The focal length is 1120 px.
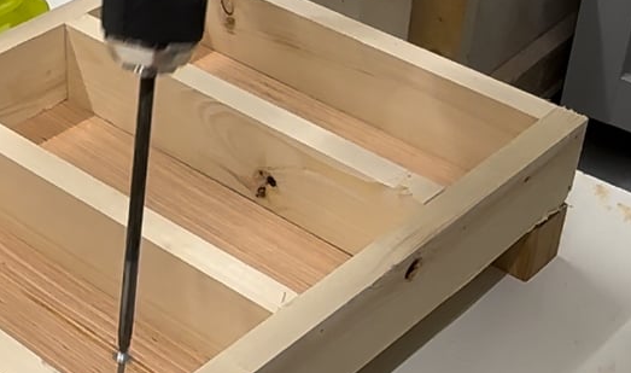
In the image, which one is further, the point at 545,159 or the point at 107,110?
the point at 107,110

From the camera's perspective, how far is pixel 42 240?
30.5 inches

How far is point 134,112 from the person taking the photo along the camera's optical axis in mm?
895

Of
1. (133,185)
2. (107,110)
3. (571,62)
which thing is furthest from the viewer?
(571,62)

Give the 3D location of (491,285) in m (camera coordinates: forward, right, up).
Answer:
(0.83, 0.13, -0.07)

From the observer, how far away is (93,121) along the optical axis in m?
0.92

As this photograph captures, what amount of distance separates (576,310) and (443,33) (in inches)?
32.8

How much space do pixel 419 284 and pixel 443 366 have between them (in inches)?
3.0

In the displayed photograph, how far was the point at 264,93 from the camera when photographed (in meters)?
0.93

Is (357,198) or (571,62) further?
(571,62)

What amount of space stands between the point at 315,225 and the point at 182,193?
0.11 m

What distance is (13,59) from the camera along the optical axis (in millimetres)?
878

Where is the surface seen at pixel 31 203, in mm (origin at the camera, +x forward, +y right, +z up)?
(761, -195, -11)

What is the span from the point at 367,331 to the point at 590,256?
26cm

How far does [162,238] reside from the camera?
696 mm

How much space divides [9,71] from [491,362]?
1.42ft

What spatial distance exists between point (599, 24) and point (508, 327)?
1.11 metres

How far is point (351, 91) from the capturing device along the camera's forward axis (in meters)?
0.90

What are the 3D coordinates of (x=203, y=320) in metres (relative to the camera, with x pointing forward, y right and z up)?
(0.70, -0.07, -0.08)

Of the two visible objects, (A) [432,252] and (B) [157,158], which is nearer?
(A) [432,252]

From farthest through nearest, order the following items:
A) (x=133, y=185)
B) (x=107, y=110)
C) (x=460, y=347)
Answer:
(x=107, y=110), (x=460, y=347), (x=133, y=185)

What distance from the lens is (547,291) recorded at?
83 centimetres

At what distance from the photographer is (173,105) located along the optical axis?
0.86 meters
